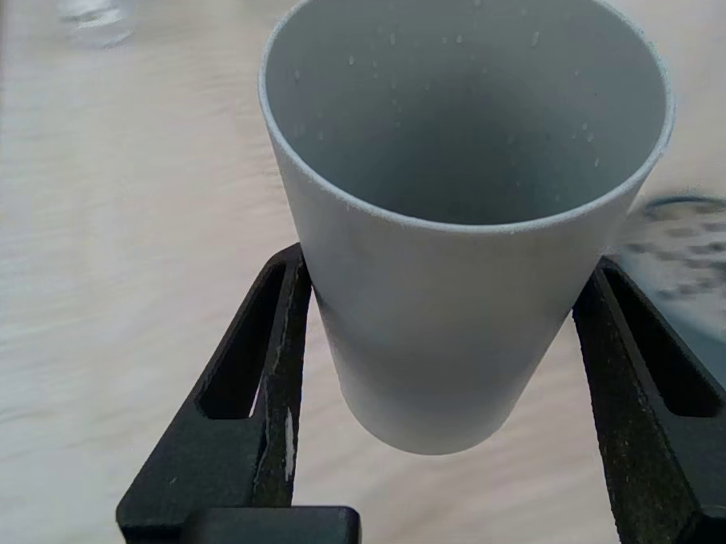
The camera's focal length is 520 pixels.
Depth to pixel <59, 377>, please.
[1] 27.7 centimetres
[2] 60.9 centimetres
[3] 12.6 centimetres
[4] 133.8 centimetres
[1] 27.7 centimetres
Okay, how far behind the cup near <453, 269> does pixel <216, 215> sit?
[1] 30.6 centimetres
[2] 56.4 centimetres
[1] 30.6 centimetres
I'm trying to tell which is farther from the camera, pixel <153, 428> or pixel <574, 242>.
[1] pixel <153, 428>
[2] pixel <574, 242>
[1] pixel <153, 428>
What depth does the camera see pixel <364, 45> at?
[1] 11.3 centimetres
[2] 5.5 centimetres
[1] 11.3 centimetres
